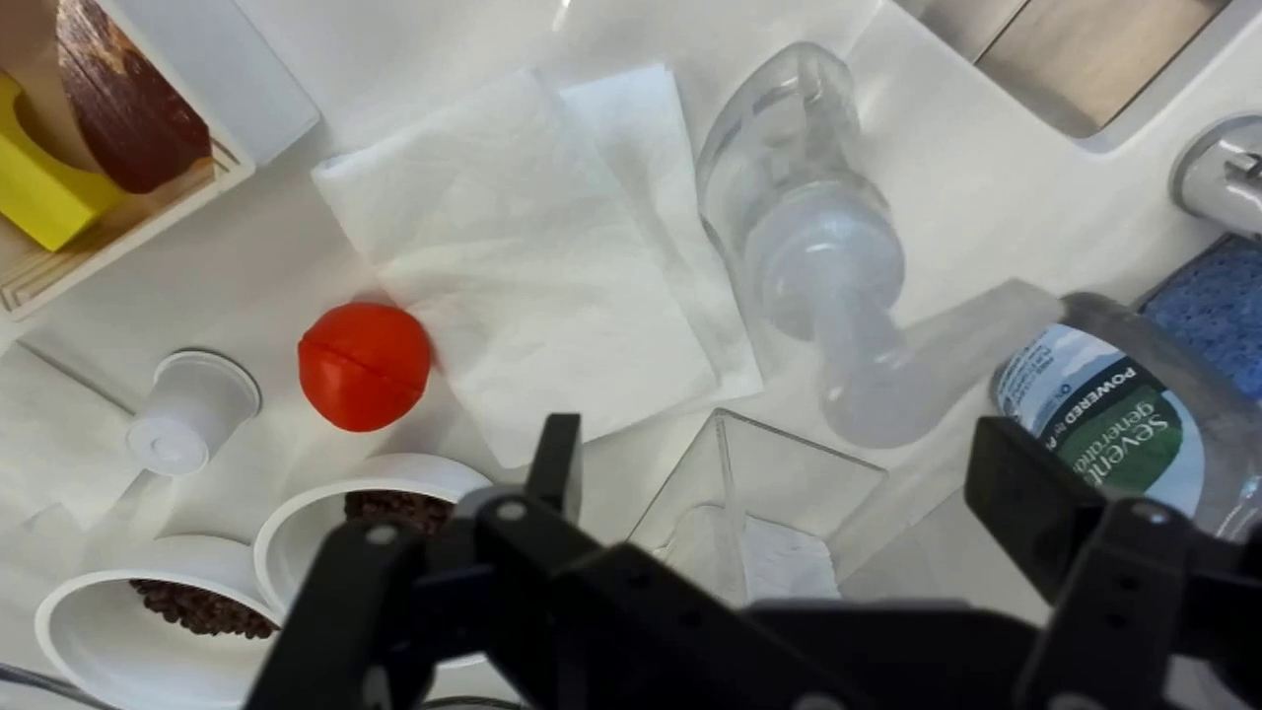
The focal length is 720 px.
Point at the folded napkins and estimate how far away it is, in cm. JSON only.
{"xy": [533, 255], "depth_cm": 32.0}
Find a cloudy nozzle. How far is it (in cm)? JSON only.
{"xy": [878, 386], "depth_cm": 17.3}
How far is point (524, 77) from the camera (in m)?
0.255
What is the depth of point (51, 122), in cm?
29.6
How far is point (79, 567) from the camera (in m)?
0.460
